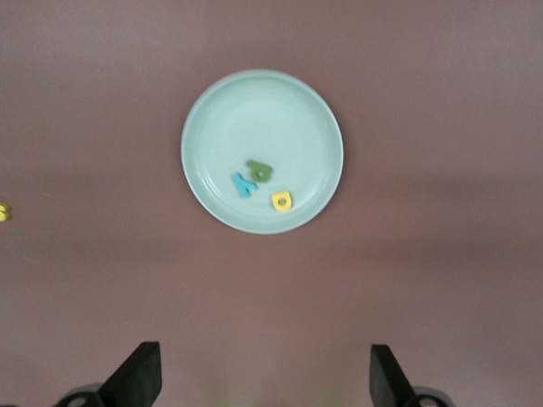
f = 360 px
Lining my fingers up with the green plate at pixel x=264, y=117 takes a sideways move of 2.0 cm left.
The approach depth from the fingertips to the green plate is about 29.2 cm.
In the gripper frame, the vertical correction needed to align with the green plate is 15.6 cm up.
